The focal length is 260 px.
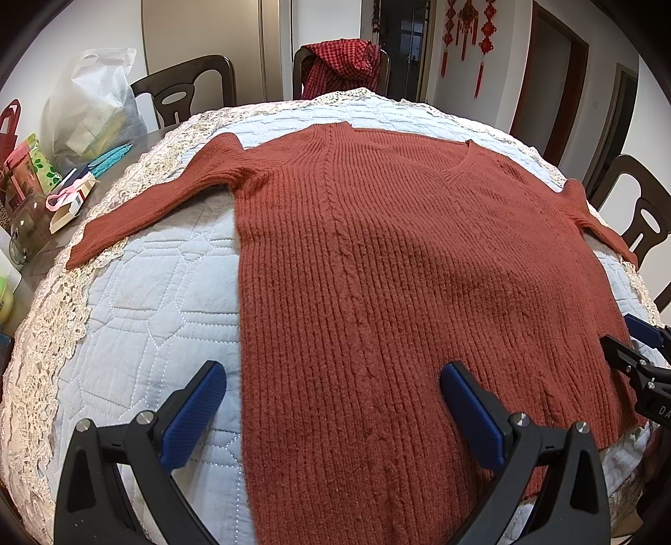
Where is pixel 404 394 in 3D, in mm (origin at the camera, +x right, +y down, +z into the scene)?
(30, 43, 96)

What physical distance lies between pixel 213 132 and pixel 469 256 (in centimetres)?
40.1

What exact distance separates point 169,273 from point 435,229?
17.4cm

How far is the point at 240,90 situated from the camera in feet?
2.511

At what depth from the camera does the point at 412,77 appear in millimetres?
2432

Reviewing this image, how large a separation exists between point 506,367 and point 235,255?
0.166 meters

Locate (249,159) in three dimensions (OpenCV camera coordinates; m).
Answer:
(-0.071, -0.111, 0.195)

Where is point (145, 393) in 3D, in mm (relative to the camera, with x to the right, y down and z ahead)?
(-94, 52, 98)

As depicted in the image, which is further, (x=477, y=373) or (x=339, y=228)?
(x=339, y=228)

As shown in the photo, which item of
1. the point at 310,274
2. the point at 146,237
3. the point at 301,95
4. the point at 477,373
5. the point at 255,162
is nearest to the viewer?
the point at 477,373

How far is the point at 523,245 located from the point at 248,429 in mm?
208

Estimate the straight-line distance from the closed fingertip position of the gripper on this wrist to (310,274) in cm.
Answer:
4.3

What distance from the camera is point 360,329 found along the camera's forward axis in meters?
0.115

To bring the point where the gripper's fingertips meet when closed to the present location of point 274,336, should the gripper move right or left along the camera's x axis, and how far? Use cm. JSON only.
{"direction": "left", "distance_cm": 2.5}

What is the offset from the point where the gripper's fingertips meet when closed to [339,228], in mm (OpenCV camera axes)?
(5, -69, 16)

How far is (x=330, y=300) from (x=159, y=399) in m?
0.100

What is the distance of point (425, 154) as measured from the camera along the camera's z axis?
251mm

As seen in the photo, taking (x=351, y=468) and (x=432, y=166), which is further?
(x=432, y=166)

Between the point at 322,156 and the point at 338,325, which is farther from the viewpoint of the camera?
the point at 322,156

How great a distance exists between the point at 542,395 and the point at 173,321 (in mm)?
199

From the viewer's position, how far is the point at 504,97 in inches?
52.85

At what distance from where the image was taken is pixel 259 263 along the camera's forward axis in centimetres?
13.8

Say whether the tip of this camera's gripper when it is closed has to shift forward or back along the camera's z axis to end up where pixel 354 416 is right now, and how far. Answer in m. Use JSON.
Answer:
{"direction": "back", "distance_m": 0.039}

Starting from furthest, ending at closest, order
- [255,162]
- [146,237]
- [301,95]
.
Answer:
[301,95] > [255,162] > [146,237]

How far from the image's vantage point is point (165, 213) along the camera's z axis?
0.175m

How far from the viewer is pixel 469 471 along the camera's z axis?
0.075m

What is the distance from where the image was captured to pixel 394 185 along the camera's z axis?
0.660 feet
